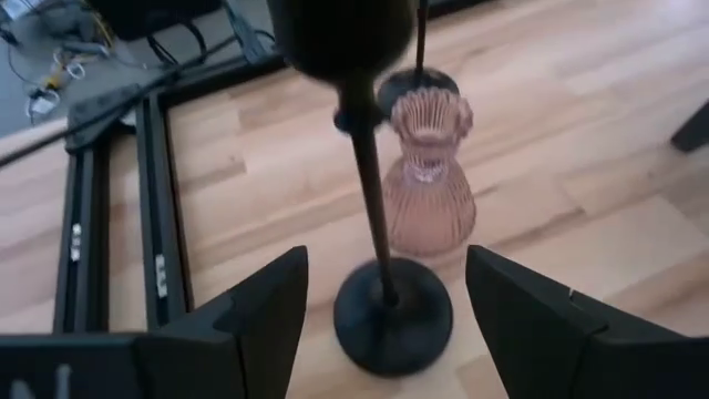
Operator check: the pink ribbed holder located at (x=428, y=176) left or right of TCP?
A) right B) left
Answer:
A
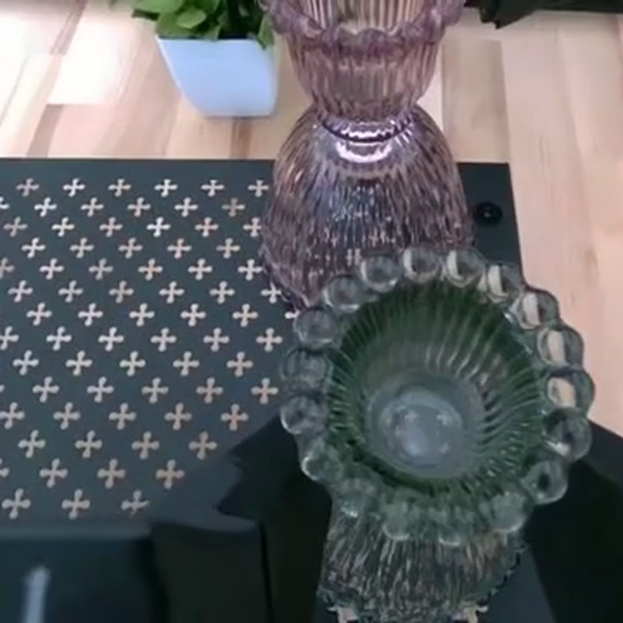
Operator check: the pink holder located at (x=366, y=156) left or right of TCP?
A) right B) left
Answer:
B
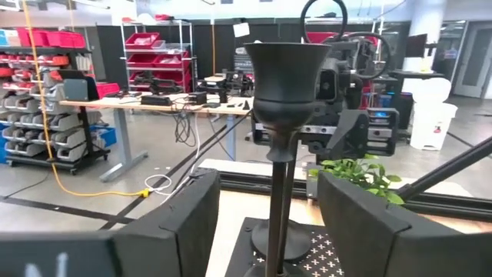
Operator check: the cup located at (x=286, y=77) left or right of TCP?
A) left B) right
Answer:
B
